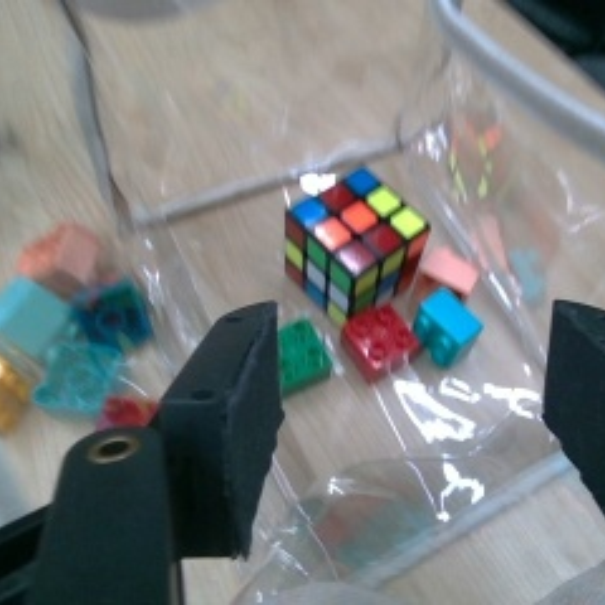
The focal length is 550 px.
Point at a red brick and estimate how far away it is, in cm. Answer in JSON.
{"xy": [379, 339], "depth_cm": 29.4}
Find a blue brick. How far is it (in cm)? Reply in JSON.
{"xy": [447, 326], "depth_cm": 28.9}
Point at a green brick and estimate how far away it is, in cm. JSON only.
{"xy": [303, 356], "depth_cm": 28.1}
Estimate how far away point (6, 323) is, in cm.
26.6
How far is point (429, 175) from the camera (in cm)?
38.5
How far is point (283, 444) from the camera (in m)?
0.280
